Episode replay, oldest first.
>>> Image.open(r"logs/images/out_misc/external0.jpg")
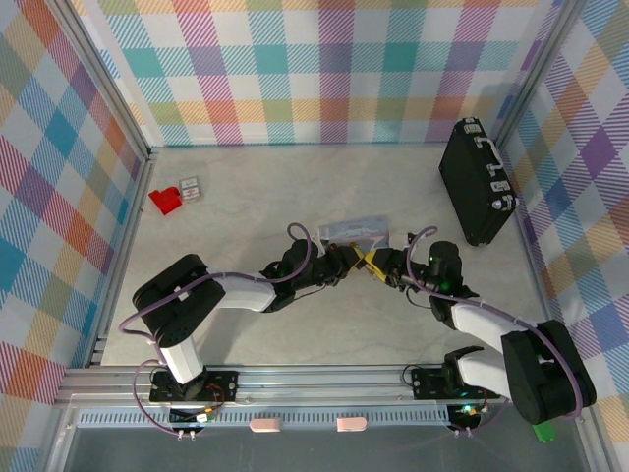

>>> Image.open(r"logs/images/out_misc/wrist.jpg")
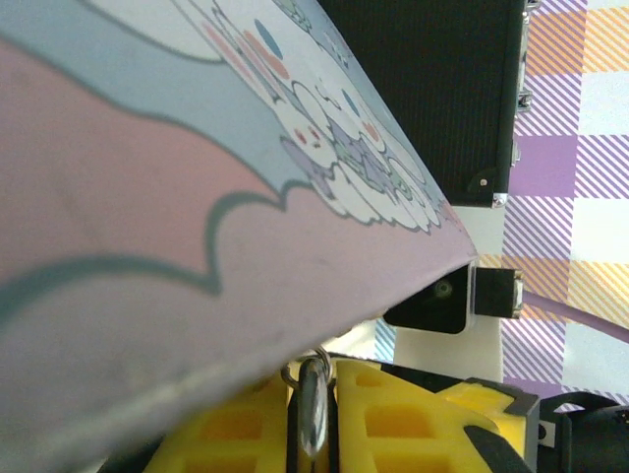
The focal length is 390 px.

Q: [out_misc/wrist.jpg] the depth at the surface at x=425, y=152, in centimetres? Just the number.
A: 37.7
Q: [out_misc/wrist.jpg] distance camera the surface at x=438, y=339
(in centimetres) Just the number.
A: 19.4
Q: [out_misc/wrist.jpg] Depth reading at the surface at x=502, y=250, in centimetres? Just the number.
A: 56.1
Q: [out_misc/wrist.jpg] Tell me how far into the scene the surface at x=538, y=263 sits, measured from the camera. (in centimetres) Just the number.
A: 54.7
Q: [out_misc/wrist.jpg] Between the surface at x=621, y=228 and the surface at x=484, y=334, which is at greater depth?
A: surface at x=621, y=228
